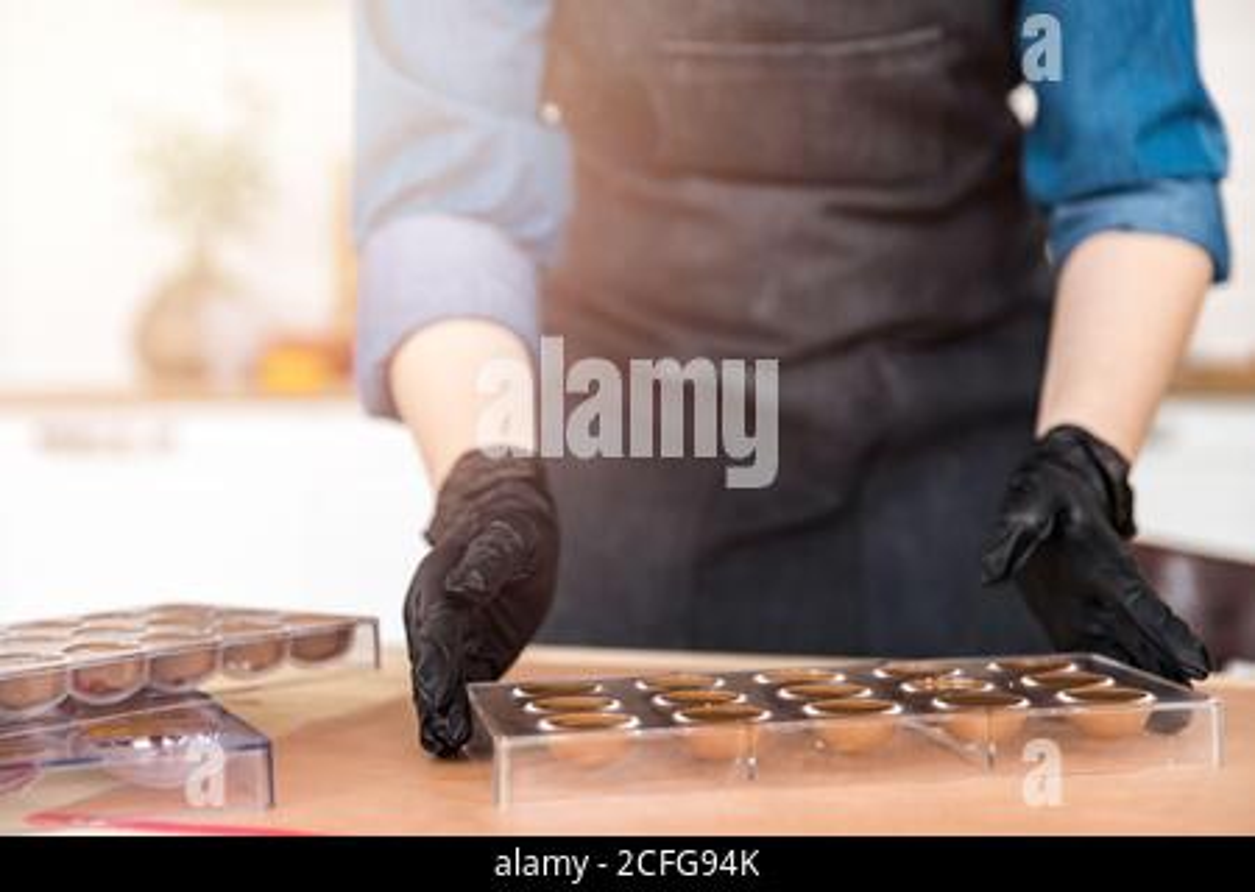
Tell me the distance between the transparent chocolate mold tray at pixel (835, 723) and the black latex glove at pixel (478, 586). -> roughly 0.18m
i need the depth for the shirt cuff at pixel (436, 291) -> 1.26m.
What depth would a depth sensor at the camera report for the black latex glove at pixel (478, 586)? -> The black latex glove at pixel (478, 586) sits about 1.03m away.
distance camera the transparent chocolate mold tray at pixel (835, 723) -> Around 0.93m.
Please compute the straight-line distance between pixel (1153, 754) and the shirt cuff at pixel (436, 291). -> About 0.45m.
